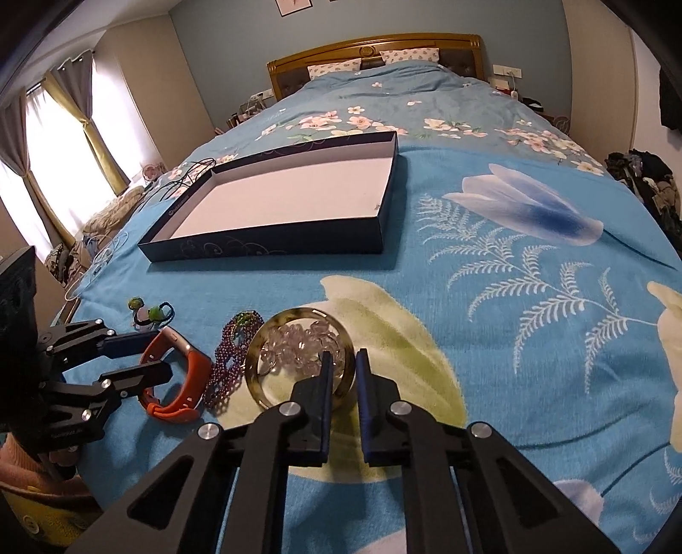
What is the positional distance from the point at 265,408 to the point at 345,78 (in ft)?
6.65

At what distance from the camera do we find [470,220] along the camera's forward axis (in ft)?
0.61

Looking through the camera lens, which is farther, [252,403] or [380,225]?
[380,225]

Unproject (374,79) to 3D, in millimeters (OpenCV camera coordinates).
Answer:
(210, -1432, 1291)

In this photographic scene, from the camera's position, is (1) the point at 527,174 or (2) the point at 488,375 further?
(1) the point at 527,174

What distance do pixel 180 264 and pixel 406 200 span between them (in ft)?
0.79

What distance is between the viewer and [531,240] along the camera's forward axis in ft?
0.52

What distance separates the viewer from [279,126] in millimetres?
754

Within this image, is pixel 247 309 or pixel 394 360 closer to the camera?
pixel 394 360

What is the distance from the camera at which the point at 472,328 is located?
13.0cm

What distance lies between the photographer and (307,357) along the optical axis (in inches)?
5.38

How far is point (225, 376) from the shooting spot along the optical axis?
5.82 inches

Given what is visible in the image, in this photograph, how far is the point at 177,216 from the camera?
0.31m

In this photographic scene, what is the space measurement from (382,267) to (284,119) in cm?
92.4

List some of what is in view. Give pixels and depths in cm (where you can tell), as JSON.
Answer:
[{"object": "purple bead necklace", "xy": [226, 362]}, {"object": "blue floral bedspread", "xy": [490, 341], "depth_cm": 12.2}, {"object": "clear crystal bead bracelet", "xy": [299, 341]}, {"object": "translucent olive bangle", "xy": [252, 367]}, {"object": "wooden headboard", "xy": [375, 49]}]

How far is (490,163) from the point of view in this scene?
9.41 inches

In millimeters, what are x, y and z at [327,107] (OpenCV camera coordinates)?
(-54, -704, 799)

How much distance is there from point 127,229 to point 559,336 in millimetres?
689
